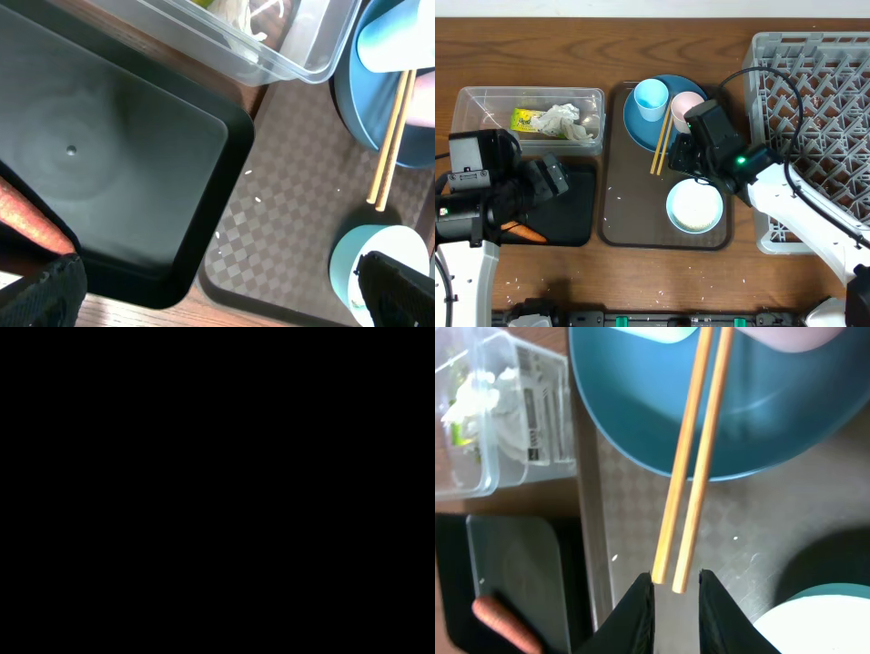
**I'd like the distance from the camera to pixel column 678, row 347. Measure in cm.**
I'd estimate 21.2 cm.

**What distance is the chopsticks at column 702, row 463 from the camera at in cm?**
It's about 15.4 cm away.

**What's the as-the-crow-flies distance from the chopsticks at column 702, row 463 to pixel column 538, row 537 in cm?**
It's about 25.1 cm.

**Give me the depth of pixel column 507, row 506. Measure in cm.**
It's 37.2 cm away.

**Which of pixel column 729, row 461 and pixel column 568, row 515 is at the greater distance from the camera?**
pixel column 568, row 515

